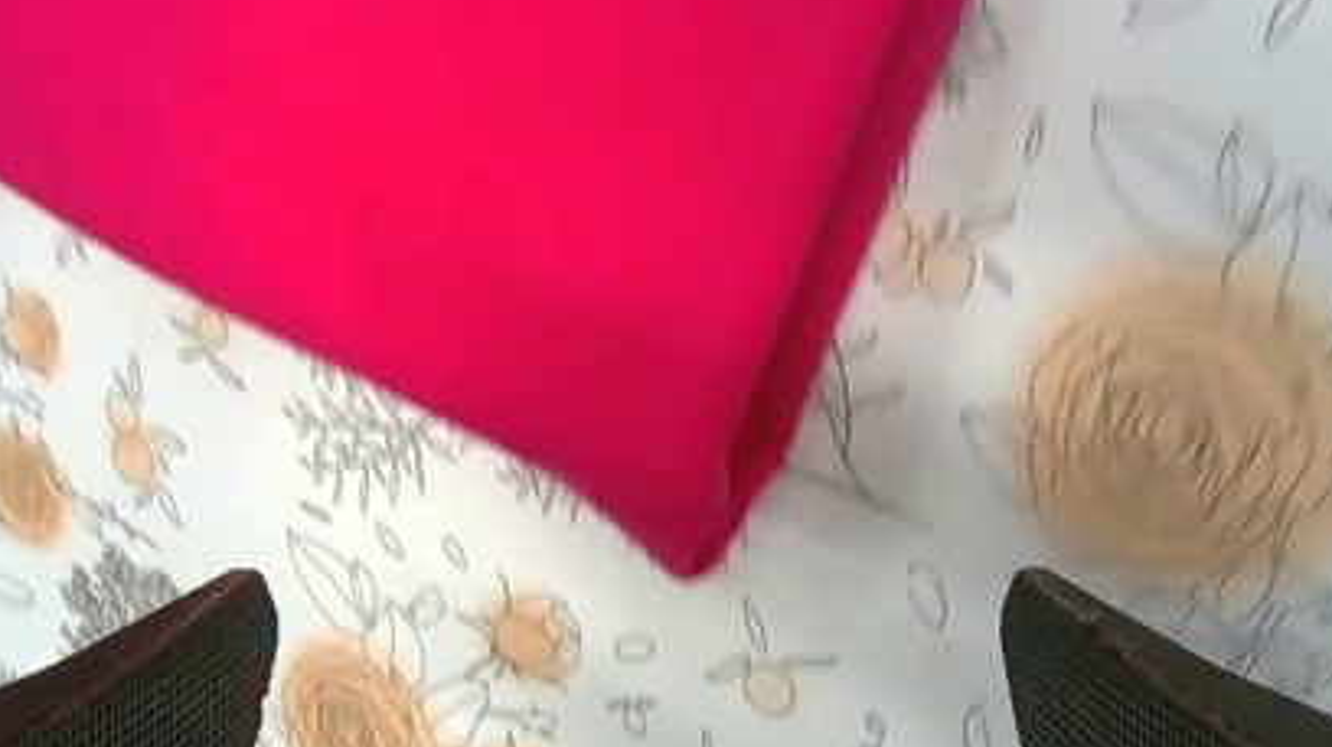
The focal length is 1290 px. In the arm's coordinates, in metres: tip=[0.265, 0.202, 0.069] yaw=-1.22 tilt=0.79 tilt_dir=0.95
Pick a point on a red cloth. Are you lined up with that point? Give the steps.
Red cloth: pixel (468, 1)
Where the gripper would land if lowered vertically: (825, 476)
Gap right in the image ≈ -0.049 m
Gap up in the image ≈ 0.069 m
Image right, in the arm's axes = (cos(yaw), sin(yaw)) = (cos(-1.22), sin(-1.22)) = (0.344, -0.939)
Image up, in the arm's axes = (-sin(yaw), cos(yaw)) = (0.939, 0.344)
Move = gap right · image right + gap up · image up = -0.049 · (0.344, -0.939) + 0.069 · (0.939, 0.344) = (0.048, 0.070) m
New position = tip + move = (0.265, 0.202) + (0.048, 0.070) = (0.313, 0.272) m
Distance to move = √(0.048² + 0.070²) = 0.085 m
Lined up (within 0.02 m)? 0.085 ≥ 0.02, so no
